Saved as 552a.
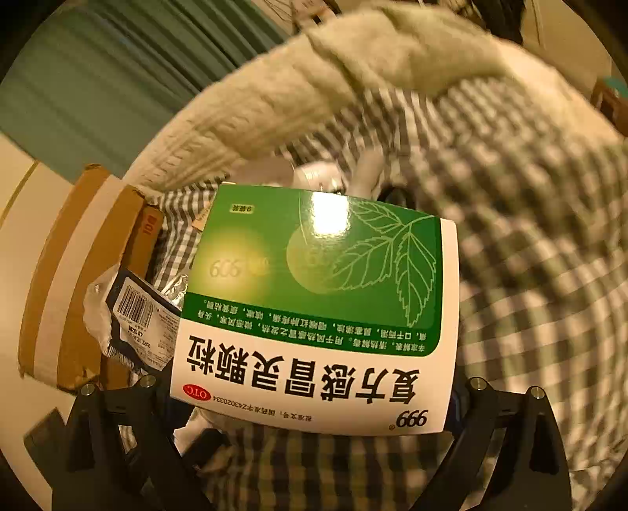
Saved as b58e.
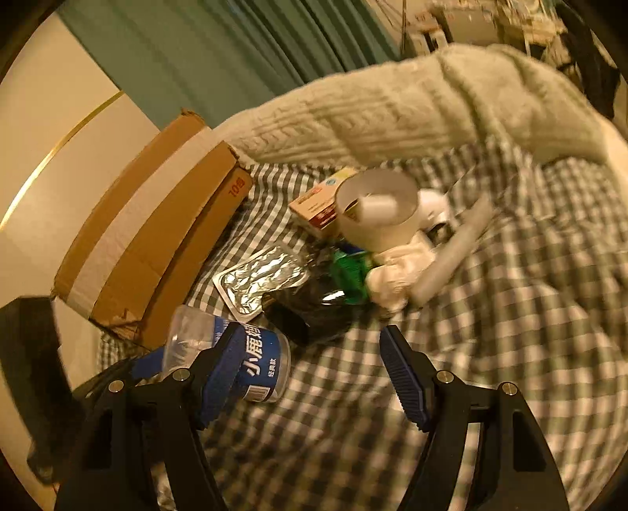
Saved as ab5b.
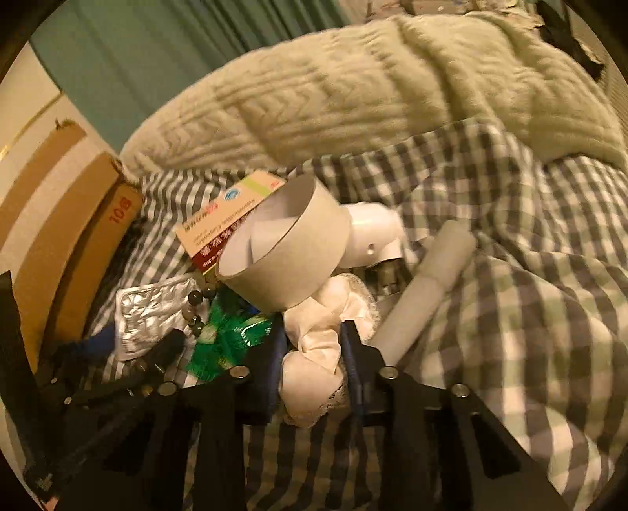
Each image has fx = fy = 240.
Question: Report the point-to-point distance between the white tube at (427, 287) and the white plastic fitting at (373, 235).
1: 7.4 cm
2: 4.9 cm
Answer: 2

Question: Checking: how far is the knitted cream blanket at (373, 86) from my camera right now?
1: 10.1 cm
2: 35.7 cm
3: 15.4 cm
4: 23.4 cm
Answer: 3

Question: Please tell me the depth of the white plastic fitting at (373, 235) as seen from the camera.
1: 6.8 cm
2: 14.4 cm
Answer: 2

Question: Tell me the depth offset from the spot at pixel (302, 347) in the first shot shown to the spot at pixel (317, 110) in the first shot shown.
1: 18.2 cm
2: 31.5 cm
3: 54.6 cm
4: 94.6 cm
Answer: 1

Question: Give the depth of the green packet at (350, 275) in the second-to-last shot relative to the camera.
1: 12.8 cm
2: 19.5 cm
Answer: 2

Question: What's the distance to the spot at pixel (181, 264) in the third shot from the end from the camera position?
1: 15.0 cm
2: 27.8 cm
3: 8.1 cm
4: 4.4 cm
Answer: 2

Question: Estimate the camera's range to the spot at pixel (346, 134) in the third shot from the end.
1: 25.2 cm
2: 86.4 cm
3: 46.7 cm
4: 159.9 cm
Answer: 1

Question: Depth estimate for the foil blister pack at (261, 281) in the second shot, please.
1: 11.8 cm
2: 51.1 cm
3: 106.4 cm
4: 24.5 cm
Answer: 4

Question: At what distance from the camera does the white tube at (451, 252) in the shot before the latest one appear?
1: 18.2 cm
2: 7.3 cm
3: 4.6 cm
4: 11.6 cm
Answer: 1

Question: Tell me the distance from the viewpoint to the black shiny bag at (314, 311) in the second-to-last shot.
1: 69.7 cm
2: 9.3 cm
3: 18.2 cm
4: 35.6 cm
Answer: 3

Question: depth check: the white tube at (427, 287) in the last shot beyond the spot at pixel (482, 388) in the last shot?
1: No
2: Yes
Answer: 2

